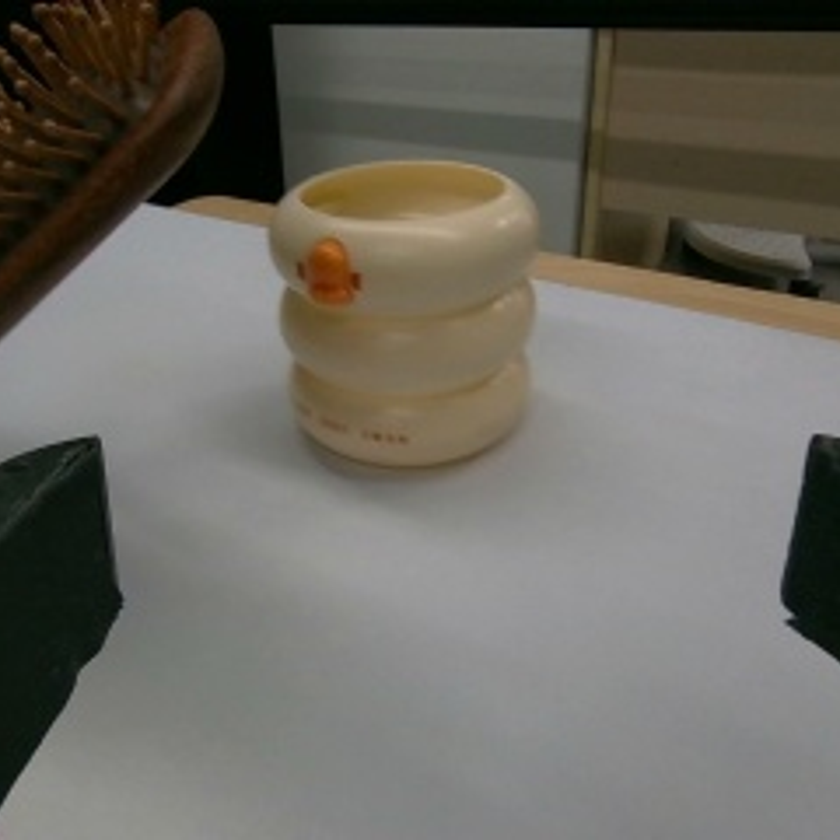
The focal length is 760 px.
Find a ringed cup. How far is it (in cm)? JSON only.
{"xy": [404, 316], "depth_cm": 26.4}
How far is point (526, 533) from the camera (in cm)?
26.8
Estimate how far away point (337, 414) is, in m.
0.29
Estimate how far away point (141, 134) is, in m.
0.17
